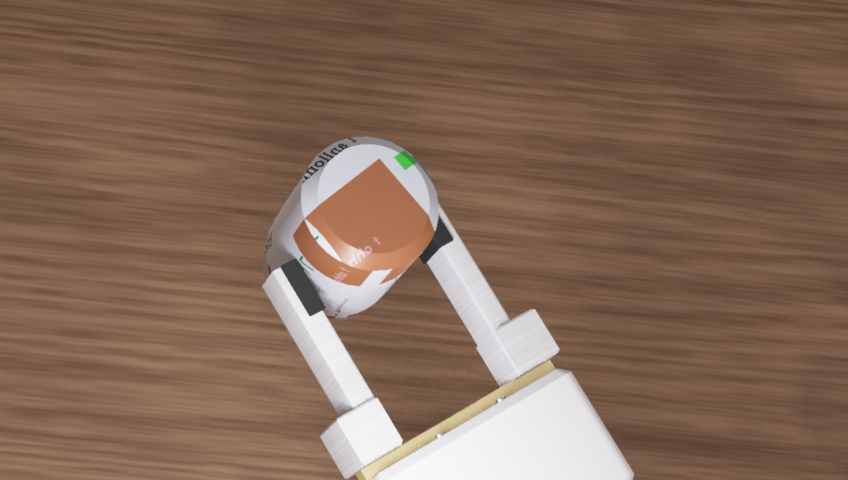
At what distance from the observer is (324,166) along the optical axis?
77.4 centimetres

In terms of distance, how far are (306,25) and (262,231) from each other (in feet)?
0.470

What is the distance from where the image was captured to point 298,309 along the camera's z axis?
0.789 meters

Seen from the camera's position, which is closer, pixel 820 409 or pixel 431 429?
pixel 431 429

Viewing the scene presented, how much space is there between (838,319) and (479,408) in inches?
13.94

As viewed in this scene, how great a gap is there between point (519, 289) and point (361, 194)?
299 millimetres

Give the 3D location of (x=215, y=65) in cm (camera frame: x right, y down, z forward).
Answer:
(-12.7, -10.6, 108.8)

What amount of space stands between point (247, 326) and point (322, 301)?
0.710 ft

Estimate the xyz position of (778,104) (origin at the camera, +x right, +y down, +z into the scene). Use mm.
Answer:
(225, -86, 1133)

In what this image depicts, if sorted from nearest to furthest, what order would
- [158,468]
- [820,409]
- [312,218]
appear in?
[312,218] → [158,468] → [820,409]

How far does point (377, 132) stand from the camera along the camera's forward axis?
1085mm

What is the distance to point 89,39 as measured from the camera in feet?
3.554

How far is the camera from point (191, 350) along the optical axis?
1.013 meters

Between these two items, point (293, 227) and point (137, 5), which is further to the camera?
point (137, 5)

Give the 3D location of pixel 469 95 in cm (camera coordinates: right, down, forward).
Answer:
(2.8, -8.9, 110.5)

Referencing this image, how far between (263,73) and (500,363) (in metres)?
0.340

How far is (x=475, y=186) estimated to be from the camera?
108.0cm

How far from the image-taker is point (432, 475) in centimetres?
77.4

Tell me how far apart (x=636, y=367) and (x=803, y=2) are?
11.33 inches

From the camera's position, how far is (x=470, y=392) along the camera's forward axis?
1.026 meters

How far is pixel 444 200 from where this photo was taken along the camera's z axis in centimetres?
107.3

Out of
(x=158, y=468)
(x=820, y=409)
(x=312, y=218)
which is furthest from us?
(x=820, y=409)
